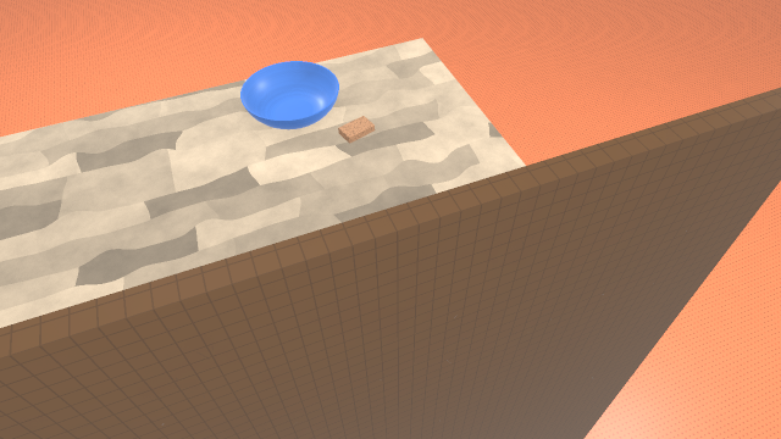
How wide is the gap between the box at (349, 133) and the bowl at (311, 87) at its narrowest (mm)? 31 millimeters
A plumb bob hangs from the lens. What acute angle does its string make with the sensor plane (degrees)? 50°
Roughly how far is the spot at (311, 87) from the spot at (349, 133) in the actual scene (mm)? 155 millimeters
